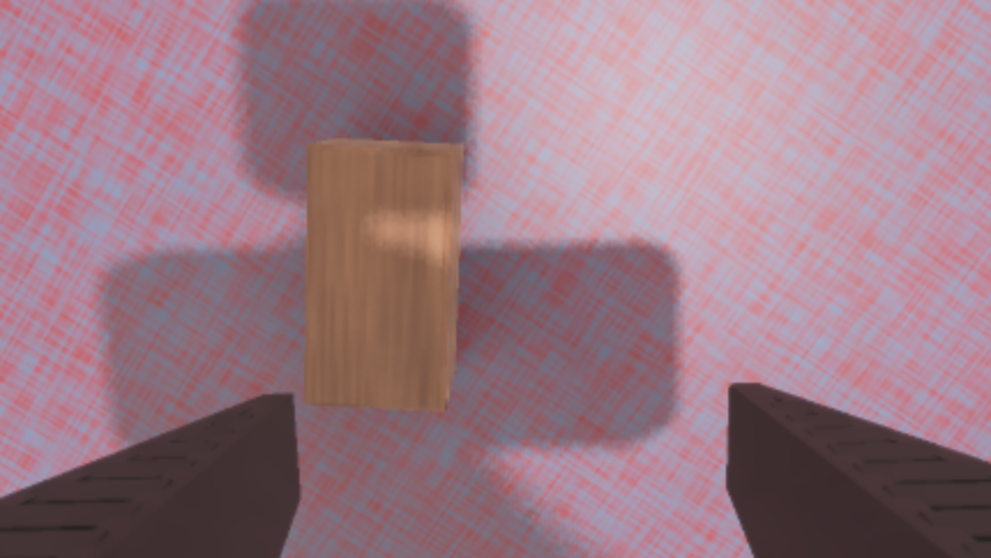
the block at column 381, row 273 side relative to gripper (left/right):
left
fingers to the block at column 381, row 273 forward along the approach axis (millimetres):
41
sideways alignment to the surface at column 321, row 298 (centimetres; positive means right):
-4
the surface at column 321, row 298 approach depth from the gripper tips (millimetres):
41
